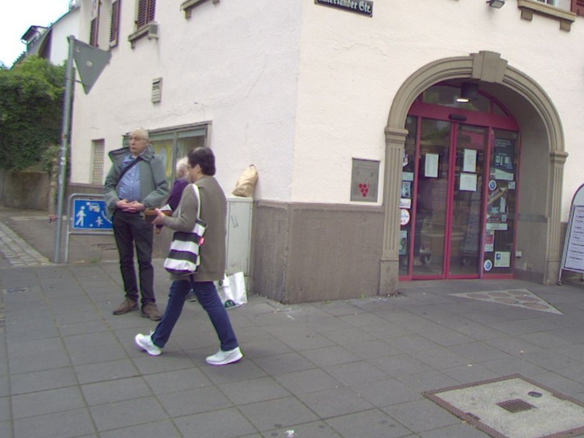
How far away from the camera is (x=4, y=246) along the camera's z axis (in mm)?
10800

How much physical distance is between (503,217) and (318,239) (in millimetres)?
5278

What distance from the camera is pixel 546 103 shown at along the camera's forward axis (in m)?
8.00

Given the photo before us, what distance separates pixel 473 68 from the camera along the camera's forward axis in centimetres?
740

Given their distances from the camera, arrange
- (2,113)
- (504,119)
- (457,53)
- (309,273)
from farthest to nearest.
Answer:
(2,113), (504,119), (457,53), (309,273)

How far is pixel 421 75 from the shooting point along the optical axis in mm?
7079

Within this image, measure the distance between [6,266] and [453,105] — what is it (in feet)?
23.3

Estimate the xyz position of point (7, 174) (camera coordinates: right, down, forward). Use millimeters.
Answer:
(-7993, -1254, 18073)

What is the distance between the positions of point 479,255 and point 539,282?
2.46 meters

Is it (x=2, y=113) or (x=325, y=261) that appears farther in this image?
(x=2, y=113)

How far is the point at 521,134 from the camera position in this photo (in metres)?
8.54

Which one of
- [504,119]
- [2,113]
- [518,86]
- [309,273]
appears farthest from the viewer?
[2,113]

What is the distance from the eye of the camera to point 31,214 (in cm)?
1627

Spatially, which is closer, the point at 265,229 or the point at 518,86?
the point at 265,229

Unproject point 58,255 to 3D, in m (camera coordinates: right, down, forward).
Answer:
(-3.27, 0.49, 9.04)

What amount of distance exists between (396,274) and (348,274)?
122 cm

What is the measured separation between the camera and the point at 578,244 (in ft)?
26.2

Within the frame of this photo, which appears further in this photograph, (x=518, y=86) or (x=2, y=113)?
(x=2, y=113)

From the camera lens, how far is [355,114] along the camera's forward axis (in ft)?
22.3

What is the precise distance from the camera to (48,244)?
10929mm

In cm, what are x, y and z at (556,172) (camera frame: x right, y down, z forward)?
(371, -61, 812)

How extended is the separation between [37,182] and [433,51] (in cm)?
1348

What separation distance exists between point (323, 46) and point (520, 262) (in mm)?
4346
